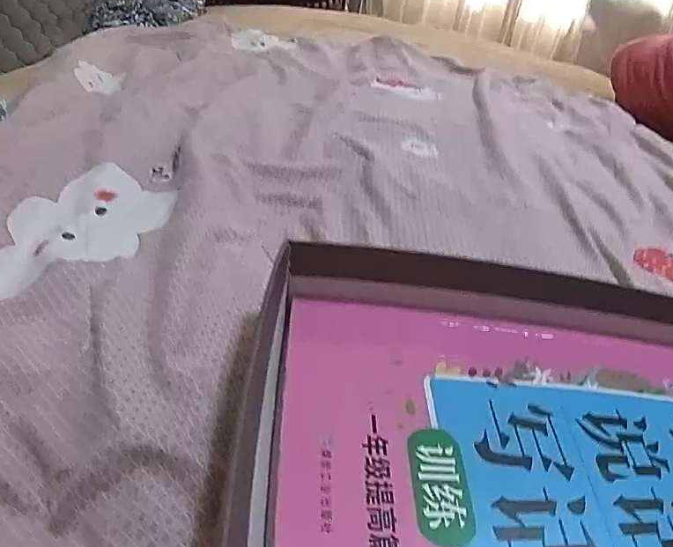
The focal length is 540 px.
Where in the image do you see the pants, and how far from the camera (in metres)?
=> I don't see any pants in this image.
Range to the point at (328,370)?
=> 0.21 meters.
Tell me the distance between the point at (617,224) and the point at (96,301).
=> 0.40 meters.
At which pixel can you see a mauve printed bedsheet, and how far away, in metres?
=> (50,365), 0.20 meters
